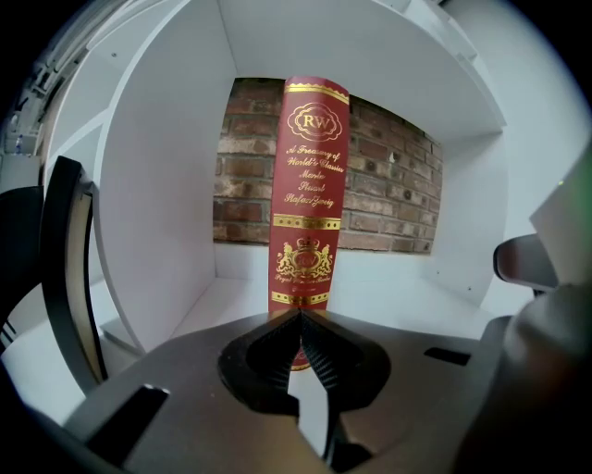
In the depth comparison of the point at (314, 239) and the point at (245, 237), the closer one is the point at (314, 239).
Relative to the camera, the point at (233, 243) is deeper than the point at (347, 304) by 107 millimeters.
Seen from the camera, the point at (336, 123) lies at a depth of 90 millimeters.
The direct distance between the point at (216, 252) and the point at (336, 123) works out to 321 millimeters.
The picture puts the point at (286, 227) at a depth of 100 millimeters.
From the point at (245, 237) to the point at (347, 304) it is 301 millimeters.
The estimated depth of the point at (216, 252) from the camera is 294 millimeters.
